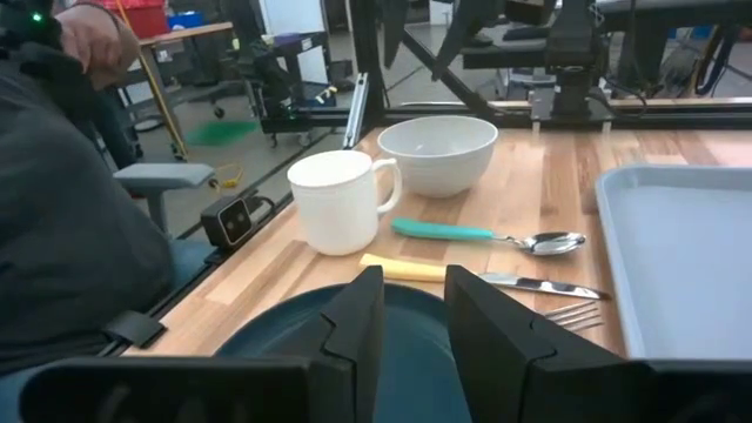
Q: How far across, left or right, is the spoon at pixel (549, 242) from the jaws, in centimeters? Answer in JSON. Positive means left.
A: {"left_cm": -16}
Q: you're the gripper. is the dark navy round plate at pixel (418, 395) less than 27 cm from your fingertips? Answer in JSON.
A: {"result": true}
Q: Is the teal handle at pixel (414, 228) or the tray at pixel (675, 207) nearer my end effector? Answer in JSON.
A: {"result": "teal handle"}
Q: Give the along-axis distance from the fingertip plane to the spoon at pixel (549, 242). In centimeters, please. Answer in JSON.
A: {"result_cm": 24}
